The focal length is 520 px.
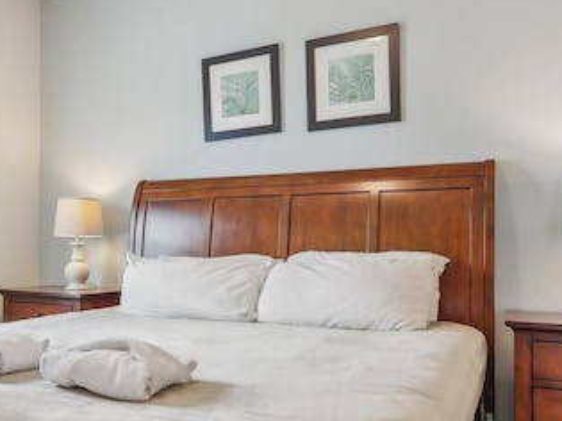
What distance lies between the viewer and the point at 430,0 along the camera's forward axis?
287 cm

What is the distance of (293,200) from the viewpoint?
2930 millimetres

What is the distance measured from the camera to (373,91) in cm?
293

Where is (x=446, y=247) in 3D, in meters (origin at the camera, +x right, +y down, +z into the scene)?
(0.80, 0.19, 2.60)

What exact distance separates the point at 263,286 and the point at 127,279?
78cm

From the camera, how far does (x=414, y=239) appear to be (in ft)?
8.71

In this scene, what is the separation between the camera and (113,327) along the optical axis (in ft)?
7.03

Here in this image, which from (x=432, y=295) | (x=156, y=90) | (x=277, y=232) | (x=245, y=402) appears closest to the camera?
(x=245, y=402)

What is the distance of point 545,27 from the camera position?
2667 millimetres

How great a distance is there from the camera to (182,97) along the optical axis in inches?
135

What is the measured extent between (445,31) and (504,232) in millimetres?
1076

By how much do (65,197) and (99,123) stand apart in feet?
2.02

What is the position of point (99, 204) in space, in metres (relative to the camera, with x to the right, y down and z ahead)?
(-1.23, -0.03, 3.42)

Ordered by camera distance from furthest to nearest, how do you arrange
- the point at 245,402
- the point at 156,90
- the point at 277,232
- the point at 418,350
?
the point at 156,90 → the point at 277,232 → the point at 418,350 → the point at 245,402

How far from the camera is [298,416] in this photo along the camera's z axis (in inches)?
38.8

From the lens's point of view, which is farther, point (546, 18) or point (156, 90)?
point (156, 90)

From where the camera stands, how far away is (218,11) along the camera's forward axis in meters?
3.38

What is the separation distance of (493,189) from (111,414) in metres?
2.15

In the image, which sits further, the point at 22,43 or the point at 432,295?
the point at 22,43

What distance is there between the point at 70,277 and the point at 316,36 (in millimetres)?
2124

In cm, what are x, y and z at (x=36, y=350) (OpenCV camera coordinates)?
(-69, 39, 138)

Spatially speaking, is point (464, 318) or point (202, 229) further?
point (202, 229)

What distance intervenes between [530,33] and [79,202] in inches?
106
